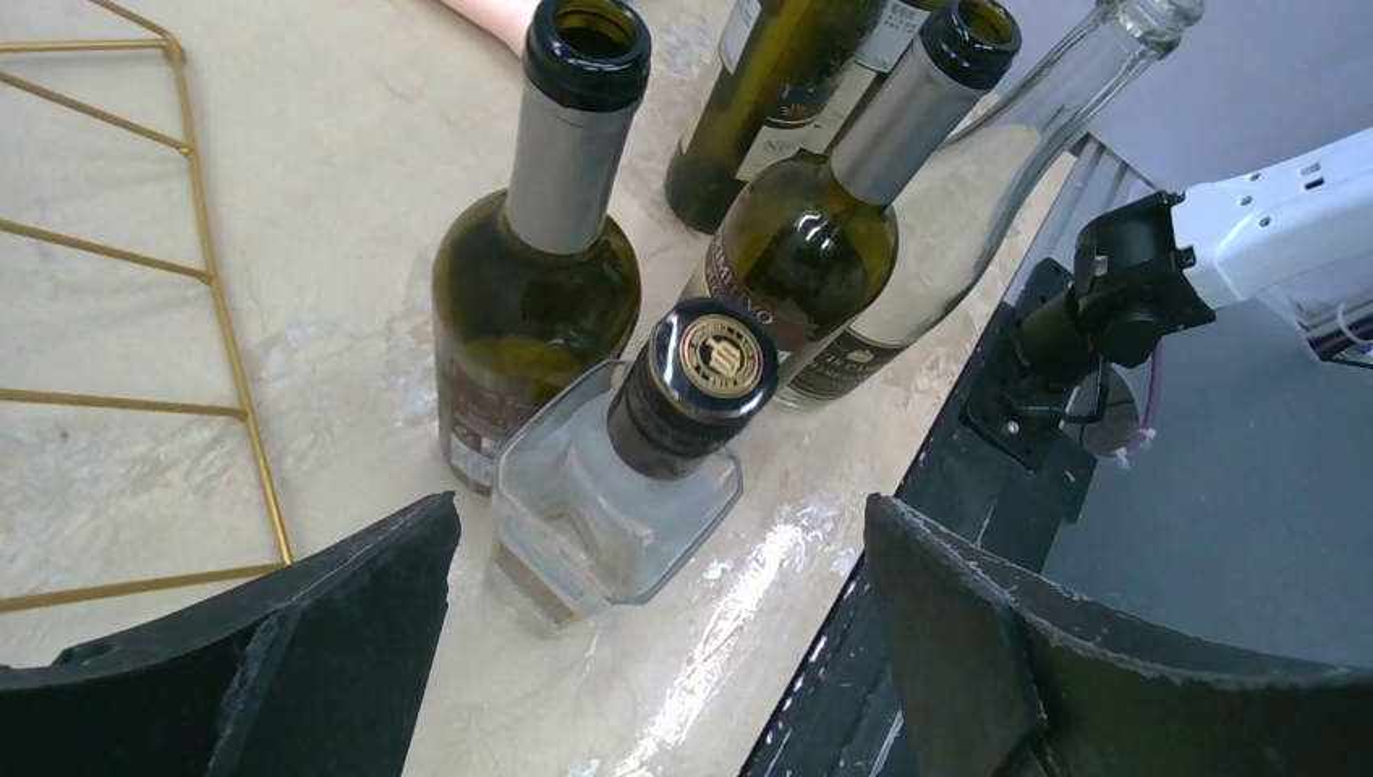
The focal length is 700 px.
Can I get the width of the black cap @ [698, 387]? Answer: 27 millimetres
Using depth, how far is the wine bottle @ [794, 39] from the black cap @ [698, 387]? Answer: 288 millimetres
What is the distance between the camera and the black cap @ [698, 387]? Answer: 141 millimetres
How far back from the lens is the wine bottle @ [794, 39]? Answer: 358 millimetres
